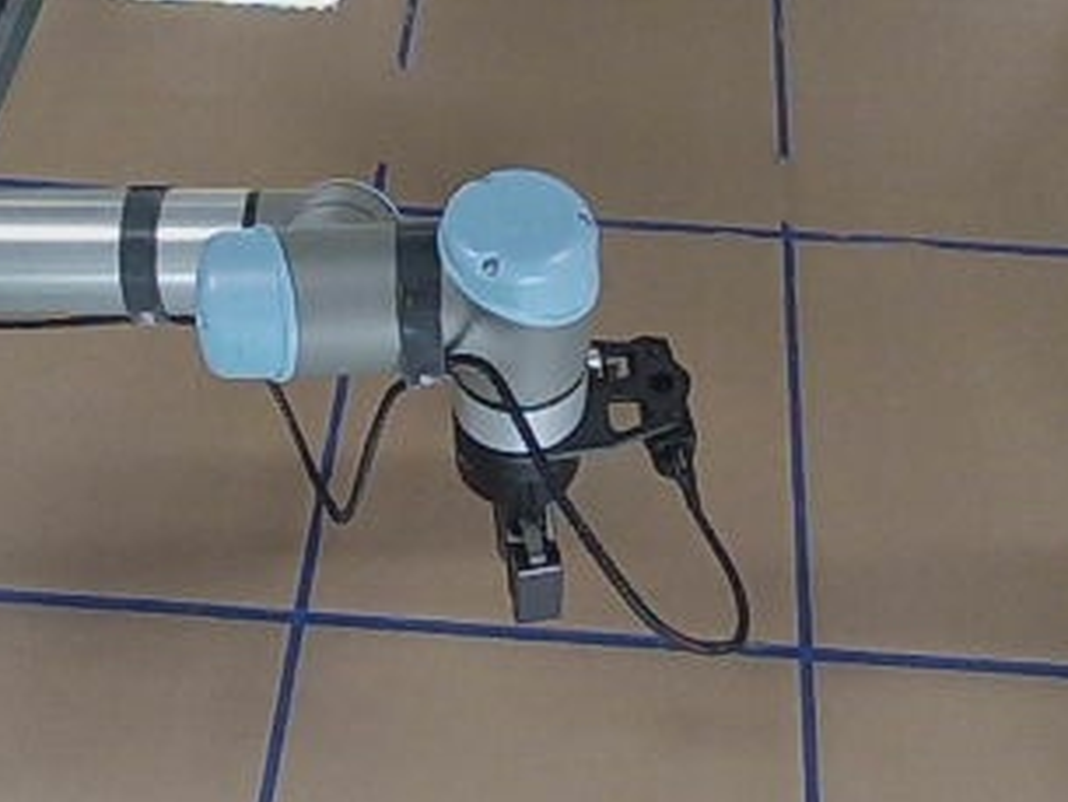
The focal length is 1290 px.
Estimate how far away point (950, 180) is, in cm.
128.1
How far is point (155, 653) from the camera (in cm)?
100.6
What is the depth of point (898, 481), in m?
1.091
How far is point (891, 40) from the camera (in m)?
1.391
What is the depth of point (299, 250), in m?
0.619
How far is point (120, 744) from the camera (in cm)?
96.8
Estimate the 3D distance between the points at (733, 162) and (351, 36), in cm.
43.1
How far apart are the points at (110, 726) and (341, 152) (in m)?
0.575
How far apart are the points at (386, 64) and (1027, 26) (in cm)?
69.4
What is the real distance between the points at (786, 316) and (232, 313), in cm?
68.4
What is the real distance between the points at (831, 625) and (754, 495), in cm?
12.2
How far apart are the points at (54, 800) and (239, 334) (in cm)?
53.9
